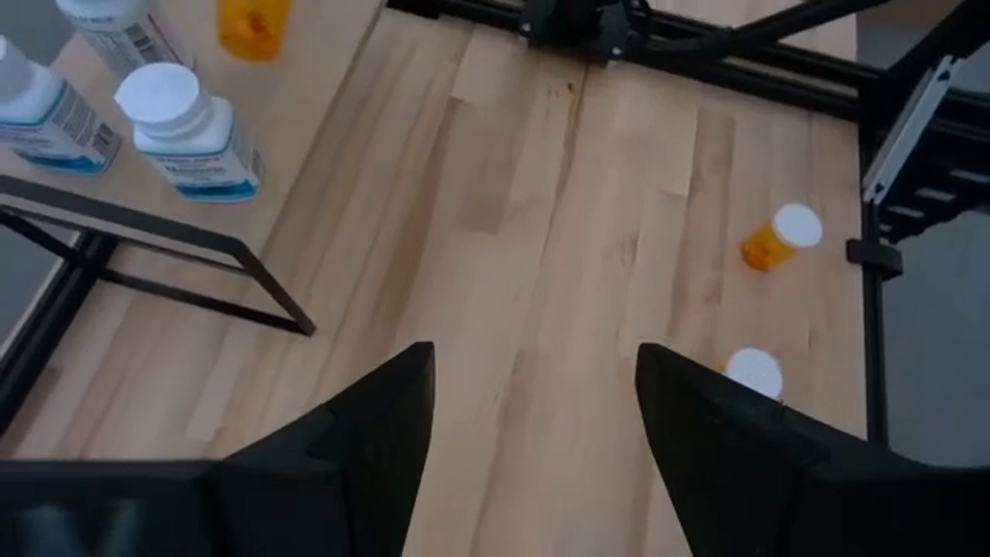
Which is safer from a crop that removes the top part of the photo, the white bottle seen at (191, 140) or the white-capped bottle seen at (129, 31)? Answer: the white bottle
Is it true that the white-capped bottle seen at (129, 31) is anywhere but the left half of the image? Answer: no
